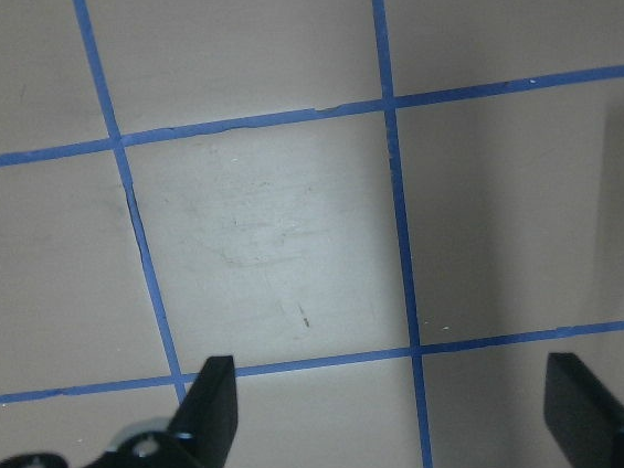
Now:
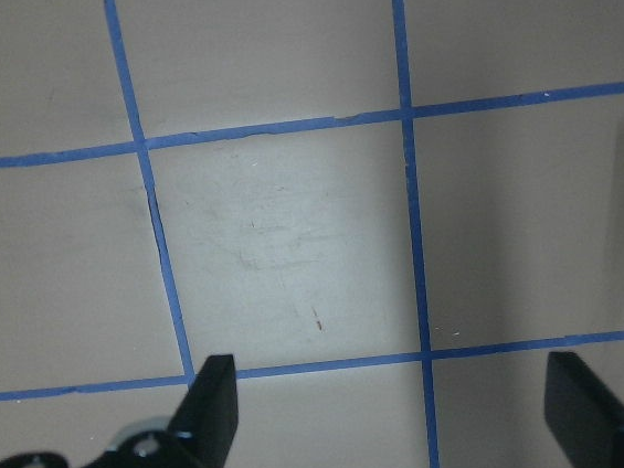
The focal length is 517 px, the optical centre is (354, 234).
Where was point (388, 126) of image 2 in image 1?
[370, 117]
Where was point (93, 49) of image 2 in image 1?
[64, 43]
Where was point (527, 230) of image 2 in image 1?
[516, 221]
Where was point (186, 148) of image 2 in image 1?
[163, 144]
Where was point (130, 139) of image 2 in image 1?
[106, 136]
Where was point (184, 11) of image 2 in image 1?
[157, 2]
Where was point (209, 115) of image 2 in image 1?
[186, 110]
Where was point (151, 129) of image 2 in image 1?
[127, 125]
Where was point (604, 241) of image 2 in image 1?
[595, 230]
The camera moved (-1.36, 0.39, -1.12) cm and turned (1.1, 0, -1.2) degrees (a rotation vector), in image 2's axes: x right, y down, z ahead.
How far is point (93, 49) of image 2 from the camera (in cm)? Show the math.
In image 1: (64, 43)
Lens distortion: small
Corrected for the turn = (64, 43) rotated by (-1.1, 0, 1.2) degrees = (70, 48)
Shift in x = 70 - 93 = -23 px
Pixels from centre = 70 - 354 = -284 px
Depth = (focal length * move right - pixels from centre * move ahead) / shift = (517 * (-1.36) - (-284) * (-1.12)) / (-23) = (-703.12 - 318.08) / (-23) = -1021.2 / (-23) = 44.4 cm
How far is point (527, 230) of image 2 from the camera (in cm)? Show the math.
In image 1: (516, 221)
Lens distortion: small
Corrected for the turn = (516, 221) rotated by (-1.1, 0, 1.2) degrees = (516, 234)
Shift in x = 516 - 527 = -11 px
Pixels from centre = 516 - 354 = 162 px
Depth = (focal length * move right - pixels from centre * move ahead) / shift = (517 * (-1.36) - 162 * (-1.12)) / (-11) = (-703.12 - (-181.44)) / (-11) = -521.68 / (-11) = 47.4 cm
